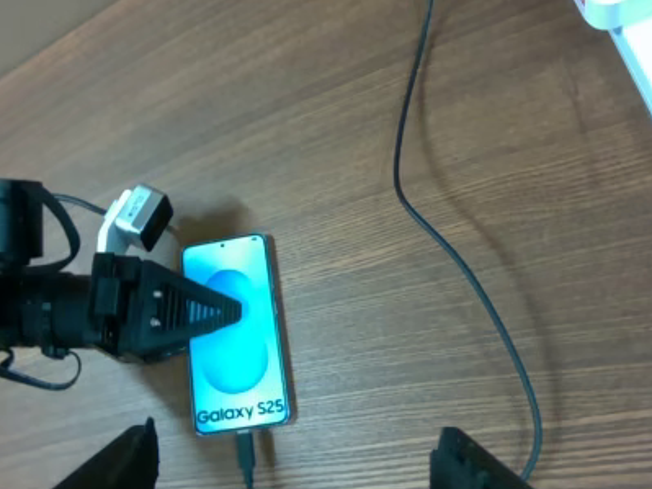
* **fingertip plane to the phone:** 9.8 inches
